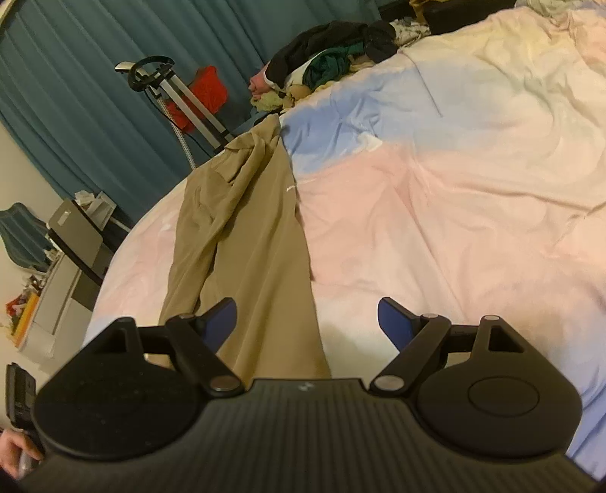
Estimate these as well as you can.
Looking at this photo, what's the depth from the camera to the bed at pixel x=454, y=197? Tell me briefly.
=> 25.9 centimetres, roughly.
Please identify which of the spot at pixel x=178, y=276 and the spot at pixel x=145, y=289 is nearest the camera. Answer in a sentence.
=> The spot at pixel x=178, y=276 is nearer the lens.
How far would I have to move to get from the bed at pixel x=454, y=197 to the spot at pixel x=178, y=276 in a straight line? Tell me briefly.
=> Close to 39.5 centimetres.
